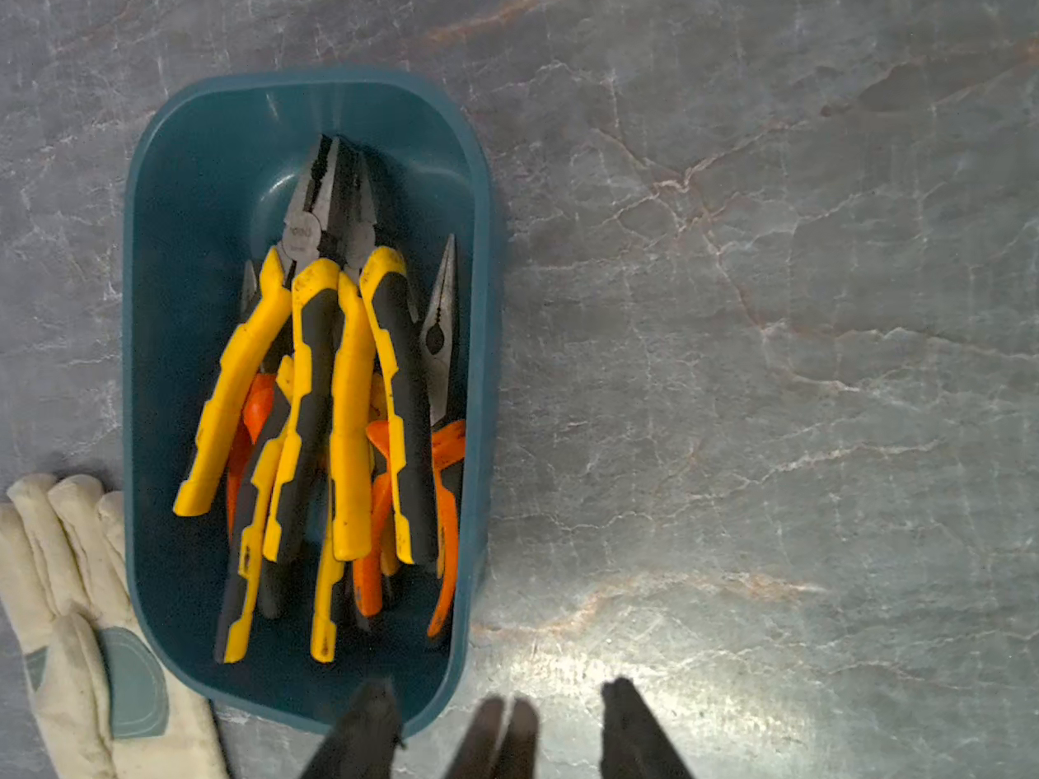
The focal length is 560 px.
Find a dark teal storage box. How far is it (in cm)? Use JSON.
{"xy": [226, 141], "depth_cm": 24.6}
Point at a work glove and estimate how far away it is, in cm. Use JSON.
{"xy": [128, 728], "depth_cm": 34.0}
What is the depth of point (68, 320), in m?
0.34
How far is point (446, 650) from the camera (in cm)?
25.5
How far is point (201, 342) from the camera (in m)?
0.27
